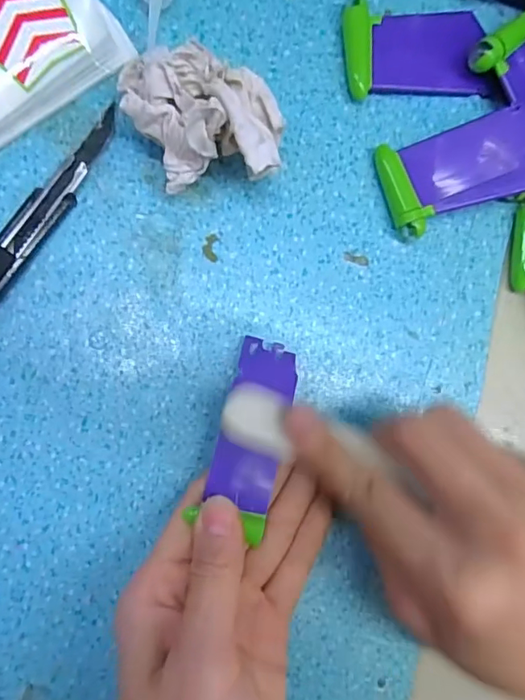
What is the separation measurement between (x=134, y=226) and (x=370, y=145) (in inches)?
4.53

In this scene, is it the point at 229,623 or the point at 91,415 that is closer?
the point at 229,623

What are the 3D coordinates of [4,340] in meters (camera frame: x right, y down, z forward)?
(-0.107, -0.004, 0.206)

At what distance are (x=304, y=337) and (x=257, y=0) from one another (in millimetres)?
155

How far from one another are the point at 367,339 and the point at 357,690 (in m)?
0.154

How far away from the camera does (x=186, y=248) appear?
8.69 inches

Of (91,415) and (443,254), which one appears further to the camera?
(443,254)

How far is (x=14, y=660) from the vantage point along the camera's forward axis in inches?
7.80

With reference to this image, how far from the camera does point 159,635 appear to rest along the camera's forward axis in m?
0.169

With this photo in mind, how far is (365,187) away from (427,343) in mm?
78

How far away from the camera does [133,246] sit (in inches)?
8.53

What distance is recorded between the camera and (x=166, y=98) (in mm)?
191

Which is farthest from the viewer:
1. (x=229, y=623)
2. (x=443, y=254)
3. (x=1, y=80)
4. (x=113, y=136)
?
(x=443, y=254)

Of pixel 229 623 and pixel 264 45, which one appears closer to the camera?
pixel 229 623

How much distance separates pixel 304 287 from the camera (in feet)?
0.747

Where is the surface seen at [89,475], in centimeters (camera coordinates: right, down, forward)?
(-7.3, 5.3, 20.8)

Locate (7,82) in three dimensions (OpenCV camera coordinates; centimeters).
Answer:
(-10.0, -10.4, 19.5)

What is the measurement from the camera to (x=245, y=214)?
226mm

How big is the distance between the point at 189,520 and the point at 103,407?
5.9cm

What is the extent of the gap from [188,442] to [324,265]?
10.0 centimetres

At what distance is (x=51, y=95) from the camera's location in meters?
0.205

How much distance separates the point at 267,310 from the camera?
22.5 cm

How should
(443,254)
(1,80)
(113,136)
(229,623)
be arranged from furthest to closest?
(443,254)
(113,136)
(1,80)
(229,623)
